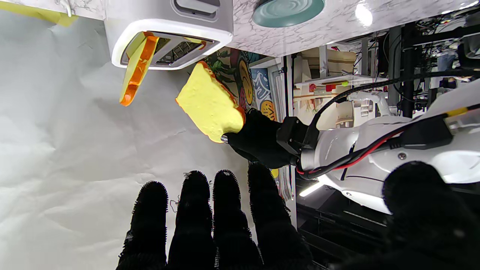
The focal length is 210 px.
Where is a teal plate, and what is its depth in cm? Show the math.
Pixel: (279, 13)
Edge pixels: (253, 13), (319, 13)
Apparent size = 319 - 253 = 66 px
Physical size ≈ 18.1 cm
Depth = focal length × physical size / apparent size = 210 × 18.1 / 66 = 57.6 cm
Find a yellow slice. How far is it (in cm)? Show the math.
Pixel: (205, 100)
Edge pixels: (188, 79), (231, 132)
Apparent size = √((231 - 188)² + (132 - 79)²) = 68 px
Physical size ≈ 12.0 cm
Depth = focal length × physical size / apparent size = 210 × 12.0 / 68 = 37.1 cm
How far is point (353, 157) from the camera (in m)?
0.230
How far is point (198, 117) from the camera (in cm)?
38.4
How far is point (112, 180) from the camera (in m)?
0.775
